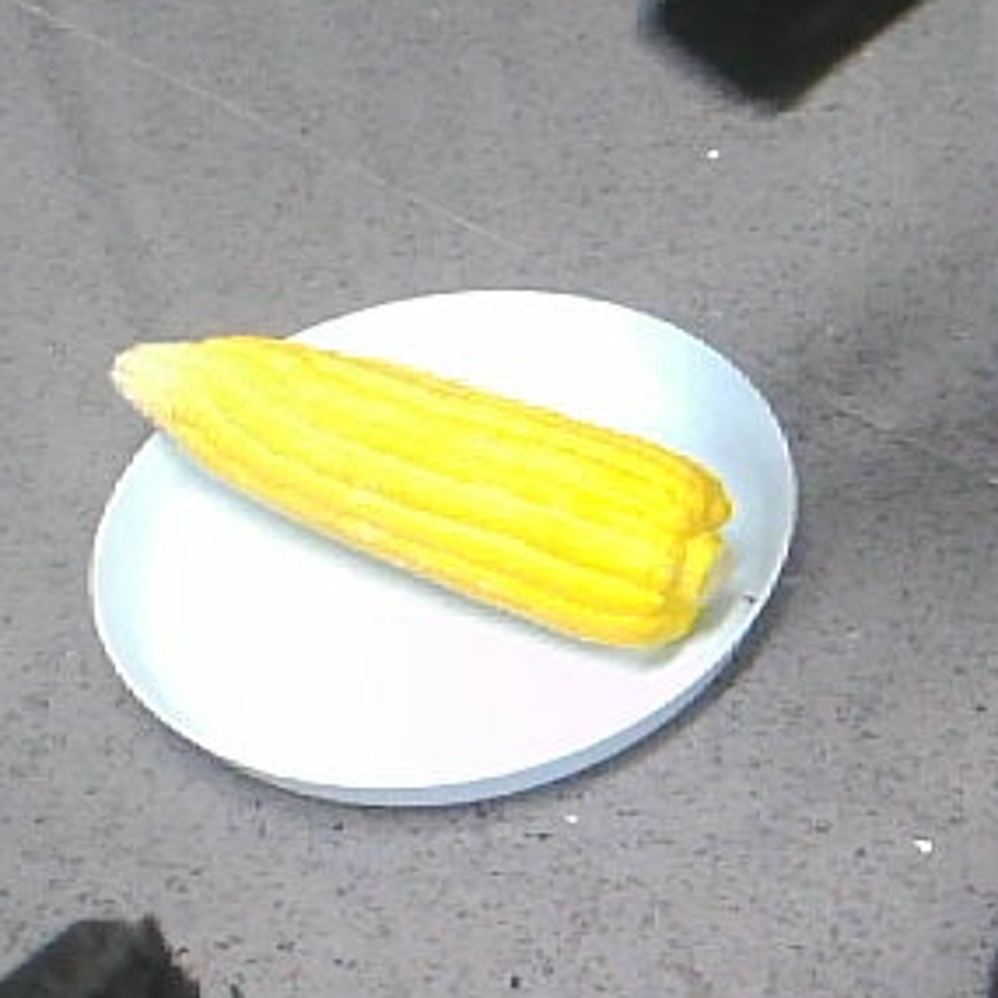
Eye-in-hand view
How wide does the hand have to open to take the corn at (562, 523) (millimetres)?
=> 48 mm.
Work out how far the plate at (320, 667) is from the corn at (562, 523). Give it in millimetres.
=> 76 mm.
